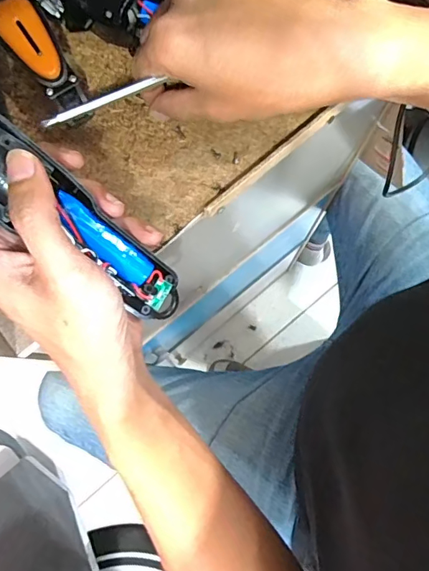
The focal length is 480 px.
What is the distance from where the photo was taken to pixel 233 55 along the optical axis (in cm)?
23.9

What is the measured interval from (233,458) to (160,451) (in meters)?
0.29

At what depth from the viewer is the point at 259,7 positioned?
0.773ft

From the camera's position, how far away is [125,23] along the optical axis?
32.5 cm

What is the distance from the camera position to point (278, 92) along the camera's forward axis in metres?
0.25

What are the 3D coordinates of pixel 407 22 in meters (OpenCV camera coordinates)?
(0.103, -0.141, 0.249)

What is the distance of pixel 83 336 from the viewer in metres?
0.25

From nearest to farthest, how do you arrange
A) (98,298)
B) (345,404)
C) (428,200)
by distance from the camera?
(98,298) < (345,404) < (428,200)

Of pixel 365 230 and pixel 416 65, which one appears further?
pixel 365 230

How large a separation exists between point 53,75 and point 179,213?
0.419 feet

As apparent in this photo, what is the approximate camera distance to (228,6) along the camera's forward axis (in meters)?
0.24

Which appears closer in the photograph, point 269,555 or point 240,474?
point 269,555

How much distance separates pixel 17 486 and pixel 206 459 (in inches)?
31.99

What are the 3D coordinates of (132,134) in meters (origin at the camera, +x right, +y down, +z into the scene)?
(-0.059, -0.109, 0.338)

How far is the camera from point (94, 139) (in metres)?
0.34

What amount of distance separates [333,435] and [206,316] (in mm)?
551

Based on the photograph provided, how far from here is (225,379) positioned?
0.64m

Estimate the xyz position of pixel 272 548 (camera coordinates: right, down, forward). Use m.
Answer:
(0.040, 0.181, 0.339)

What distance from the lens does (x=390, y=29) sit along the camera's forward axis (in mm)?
244

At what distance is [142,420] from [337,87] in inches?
8.53

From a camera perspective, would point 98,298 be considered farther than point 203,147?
No

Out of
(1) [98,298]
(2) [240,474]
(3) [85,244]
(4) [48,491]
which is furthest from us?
(4) [48,491]

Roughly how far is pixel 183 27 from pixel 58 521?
99.5cm
